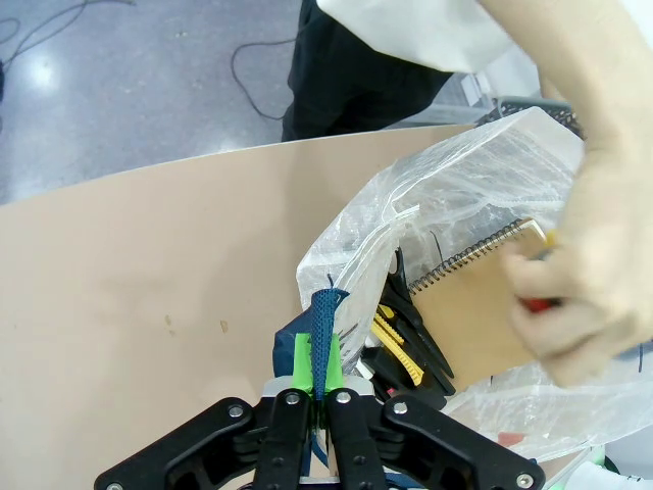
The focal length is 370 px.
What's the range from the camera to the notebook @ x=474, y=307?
33.8cm
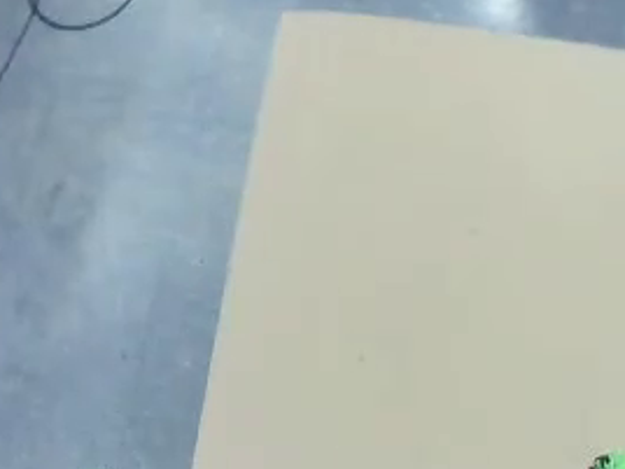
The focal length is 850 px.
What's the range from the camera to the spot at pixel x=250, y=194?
47.3cm
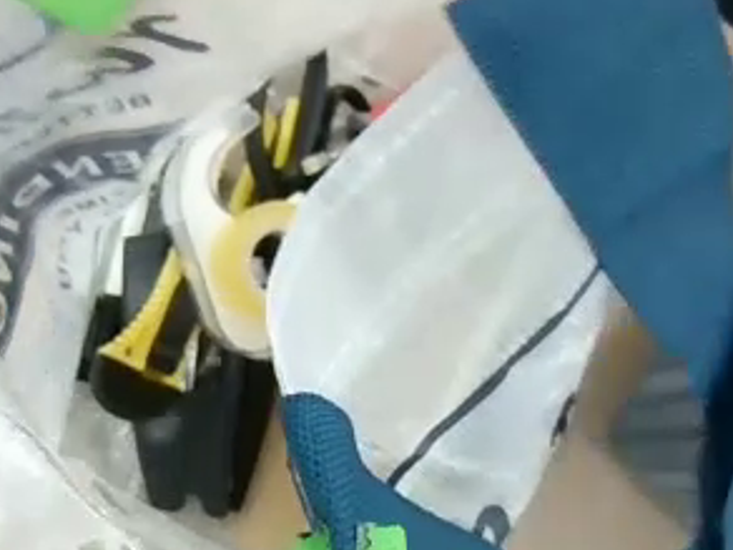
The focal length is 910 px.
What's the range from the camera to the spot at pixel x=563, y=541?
39.8cm
